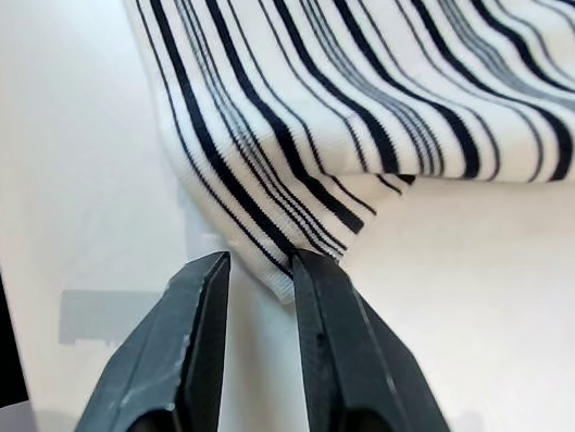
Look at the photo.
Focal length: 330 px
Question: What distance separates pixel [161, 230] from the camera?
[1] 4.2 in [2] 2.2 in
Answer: 1

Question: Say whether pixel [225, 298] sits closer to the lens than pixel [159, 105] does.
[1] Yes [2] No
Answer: 1

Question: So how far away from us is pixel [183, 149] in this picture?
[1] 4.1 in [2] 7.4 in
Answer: 1

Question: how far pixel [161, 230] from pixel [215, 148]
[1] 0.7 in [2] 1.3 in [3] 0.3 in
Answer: 2

